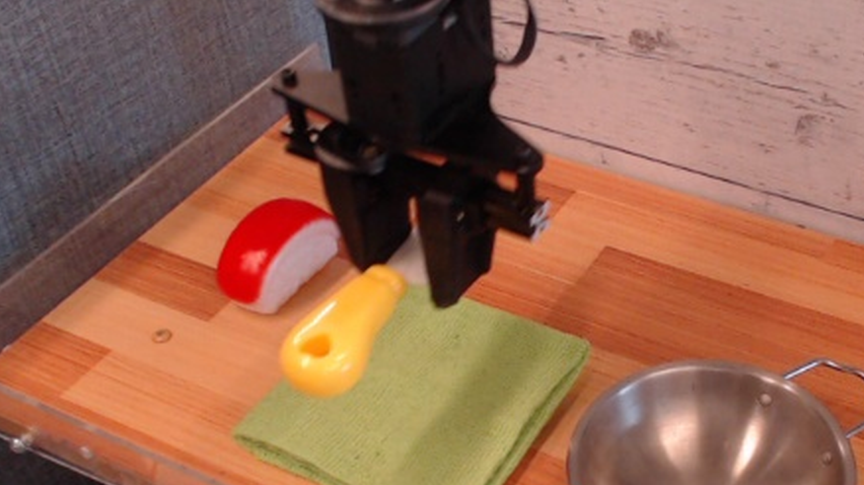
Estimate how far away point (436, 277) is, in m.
0.398
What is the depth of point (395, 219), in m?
0.420
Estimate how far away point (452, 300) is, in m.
0.404
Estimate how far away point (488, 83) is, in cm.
38.8
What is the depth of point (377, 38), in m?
0.346
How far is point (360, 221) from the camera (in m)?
0.402
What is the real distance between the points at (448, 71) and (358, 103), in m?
0.029
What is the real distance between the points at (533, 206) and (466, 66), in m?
0.049
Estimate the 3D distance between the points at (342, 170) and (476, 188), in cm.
4.6
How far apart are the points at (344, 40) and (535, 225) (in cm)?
7.9
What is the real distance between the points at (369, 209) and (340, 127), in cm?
2.9
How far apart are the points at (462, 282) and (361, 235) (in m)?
0.039
